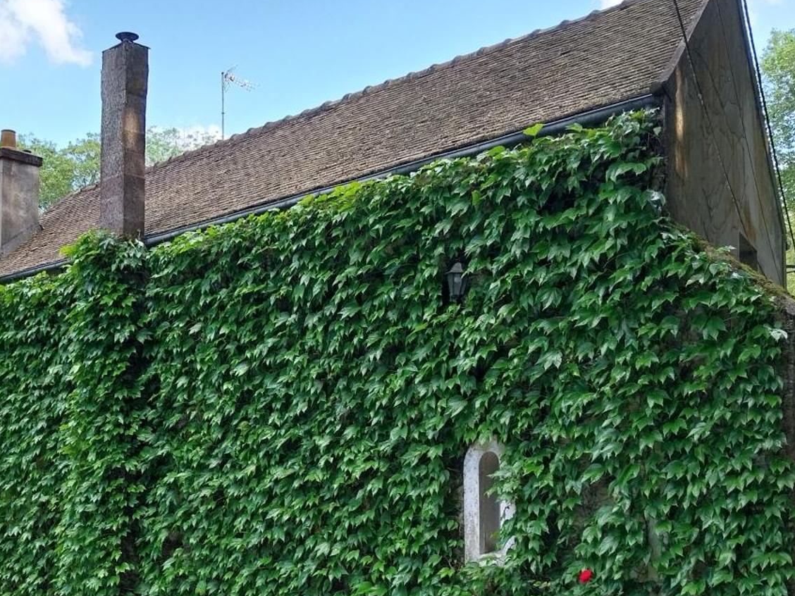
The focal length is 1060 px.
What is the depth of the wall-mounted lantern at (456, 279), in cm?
837.5
